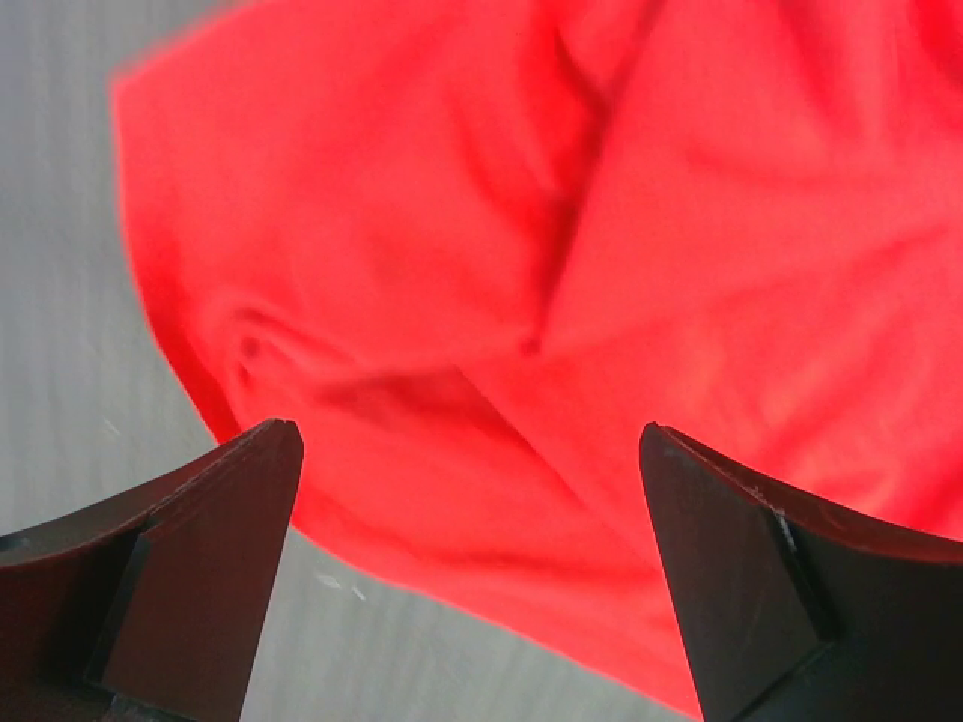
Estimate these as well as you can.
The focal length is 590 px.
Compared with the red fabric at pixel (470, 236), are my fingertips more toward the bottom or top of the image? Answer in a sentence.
The fingertips are nearer the bottom of the image than the red fabric at pixel (470, 236).

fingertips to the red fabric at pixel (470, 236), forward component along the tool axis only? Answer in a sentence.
To be level with the red fabric at pixel (470, 236), the gripper must still advance 8.9cm.

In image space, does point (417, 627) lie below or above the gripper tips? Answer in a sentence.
In the camera image, point (417, 627) is below the gripper tips.

